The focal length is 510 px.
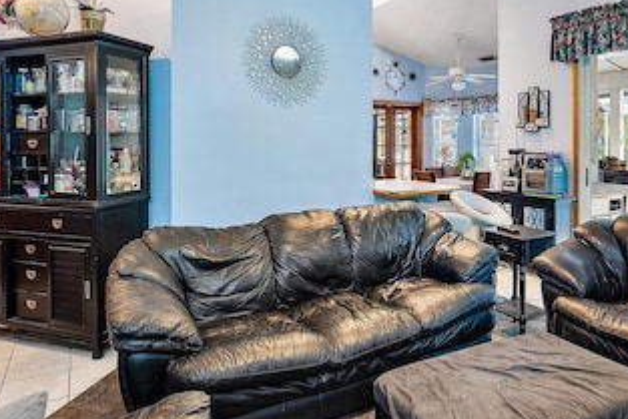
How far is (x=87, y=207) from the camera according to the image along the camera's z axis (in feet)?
10.5

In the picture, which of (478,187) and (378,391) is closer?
(378,391)

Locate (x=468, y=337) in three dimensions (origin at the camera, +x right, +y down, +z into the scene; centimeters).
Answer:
(87, 69, 293)

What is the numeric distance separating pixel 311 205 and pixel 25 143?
2.11m

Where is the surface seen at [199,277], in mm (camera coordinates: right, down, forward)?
(-603, 343, 2825)

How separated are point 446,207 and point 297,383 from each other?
3281 mm

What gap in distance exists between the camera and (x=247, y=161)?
3829 mm

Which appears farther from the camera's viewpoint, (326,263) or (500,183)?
(500,183)

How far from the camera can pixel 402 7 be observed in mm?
7233

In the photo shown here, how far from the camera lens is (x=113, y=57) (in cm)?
323

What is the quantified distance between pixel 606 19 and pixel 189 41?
361 centimetres

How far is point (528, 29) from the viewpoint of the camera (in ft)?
17.0

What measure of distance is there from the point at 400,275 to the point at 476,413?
1.62m

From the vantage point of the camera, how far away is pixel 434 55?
30.1 feet

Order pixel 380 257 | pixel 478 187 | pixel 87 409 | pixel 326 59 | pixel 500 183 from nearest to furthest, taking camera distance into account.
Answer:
1. pixel 87 409
2. pixel 380 257
3. pixel 326 59
4. pixel 500 183
5. pixel 478 187

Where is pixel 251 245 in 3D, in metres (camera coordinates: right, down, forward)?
(-0.35, 0.19, 2.99)

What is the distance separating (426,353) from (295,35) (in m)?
2.54

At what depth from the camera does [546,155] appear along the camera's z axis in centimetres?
505

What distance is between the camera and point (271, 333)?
2.45 m

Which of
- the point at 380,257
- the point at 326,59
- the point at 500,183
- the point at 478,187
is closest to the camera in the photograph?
the point at 380,257

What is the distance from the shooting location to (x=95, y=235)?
10.5ft

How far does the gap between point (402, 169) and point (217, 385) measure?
8.80m

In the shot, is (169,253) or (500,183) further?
(500,183)
